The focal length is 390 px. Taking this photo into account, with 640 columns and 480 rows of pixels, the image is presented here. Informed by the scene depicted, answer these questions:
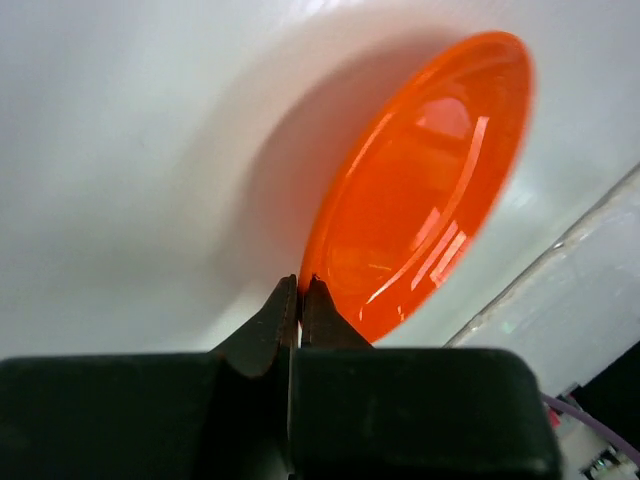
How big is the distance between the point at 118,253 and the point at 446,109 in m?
0.145

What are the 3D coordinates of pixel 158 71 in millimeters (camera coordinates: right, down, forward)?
(-49, -50, 114)

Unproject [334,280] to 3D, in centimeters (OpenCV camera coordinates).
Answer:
(0.5, 1.9, 18.4)

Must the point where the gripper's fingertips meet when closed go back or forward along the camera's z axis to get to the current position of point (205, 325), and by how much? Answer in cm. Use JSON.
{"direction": "forward", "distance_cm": 3.8}

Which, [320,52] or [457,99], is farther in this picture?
[457,99]

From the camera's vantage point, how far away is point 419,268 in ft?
0.726

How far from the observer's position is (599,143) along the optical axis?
0.249 m

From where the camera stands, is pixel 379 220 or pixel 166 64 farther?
pixel 379 220

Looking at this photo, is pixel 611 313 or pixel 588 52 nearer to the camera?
pixel 588 52

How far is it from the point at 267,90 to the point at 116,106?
0.154 ft

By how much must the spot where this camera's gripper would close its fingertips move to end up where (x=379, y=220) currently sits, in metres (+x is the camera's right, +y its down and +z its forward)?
(0.033, -0.028, 0.038)

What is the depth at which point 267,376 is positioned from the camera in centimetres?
6.5

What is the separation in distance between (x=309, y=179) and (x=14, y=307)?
0.387 feet

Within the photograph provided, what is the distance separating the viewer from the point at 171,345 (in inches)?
7.29

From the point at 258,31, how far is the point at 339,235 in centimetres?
8.8

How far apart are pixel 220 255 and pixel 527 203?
0.658ft

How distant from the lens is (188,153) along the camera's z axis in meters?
0.133

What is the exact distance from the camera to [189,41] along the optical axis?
0.371 feet

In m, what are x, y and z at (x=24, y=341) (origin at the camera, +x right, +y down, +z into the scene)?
(-0.115, 0.039, 0.148)

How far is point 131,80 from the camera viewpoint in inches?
4.43

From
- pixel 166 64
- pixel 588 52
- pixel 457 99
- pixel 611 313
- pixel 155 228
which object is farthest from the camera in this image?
pixel 611 313

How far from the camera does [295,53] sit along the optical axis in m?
0.129

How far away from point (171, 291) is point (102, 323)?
3.0 cm

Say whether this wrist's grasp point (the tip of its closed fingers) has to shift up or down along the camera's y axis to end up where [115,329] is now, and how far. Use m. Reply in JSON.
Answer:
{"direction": "down", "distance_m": 0.019}

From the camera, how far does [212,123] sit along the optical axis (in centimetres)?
13.1

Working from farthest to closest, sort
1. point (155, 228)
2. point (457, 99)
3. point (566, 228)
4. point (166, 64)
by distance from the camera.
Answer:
point (566, 228) > point (457, 99) > point (155, 228) > point (166, 64)

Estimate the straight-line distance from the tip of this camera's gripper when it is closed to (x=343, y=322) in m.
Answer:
0.051
